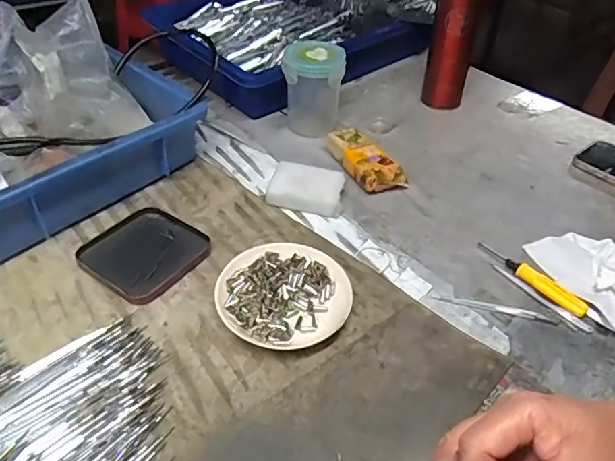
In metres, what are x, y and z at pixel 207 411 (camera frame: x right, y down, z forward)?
(-0.076, 0.137, 0.388)

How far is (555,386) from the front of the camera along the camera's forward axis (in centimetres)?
41.0

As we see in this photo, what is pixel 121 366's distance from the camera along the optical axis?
405 mm

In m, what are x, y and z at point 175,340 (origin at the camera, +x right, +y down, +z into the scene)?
(-0.112, 0.094, 0.434)

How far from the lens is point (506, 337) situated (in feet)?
1.46

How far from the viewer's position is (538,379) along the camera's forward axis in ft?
1.36

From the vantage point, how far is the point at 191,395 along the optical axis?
15.69 inches

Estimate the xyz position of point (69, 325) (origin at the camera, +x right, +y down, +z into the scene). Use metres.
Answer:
(-0.207, 0.083, 0.444)

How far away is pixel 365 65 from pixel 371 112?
0.12 metres

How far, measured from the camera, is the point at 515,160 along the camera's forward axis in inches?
25.59

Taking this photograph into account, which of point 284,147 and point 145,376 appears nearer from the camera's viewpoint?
point 145,376

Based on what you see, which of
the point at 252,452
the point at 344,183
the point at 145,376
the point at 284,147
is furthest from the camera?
the point at 284,147

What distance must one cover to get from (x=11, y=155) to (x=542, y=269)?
563 mm

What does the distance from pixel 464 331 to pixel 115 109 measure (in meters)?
0.45

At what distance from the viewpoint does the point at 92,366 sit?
1.305ft

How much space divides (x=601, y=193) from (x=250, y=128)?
440 mm

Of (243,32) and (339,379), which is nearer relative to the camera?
(339,379)

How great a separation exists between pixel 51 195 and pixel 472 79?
2.082 ft

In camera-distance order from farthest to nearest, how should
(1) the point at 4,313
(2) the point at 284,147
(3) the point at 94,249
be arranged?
(2) the point at 284,147
(3) the point at 94,249
(1) the point at 4,313

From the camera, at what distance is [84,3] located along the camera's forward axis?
563 mm

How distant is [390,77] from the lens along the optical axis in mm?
785

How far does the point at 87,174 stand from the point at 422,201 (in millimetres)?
360
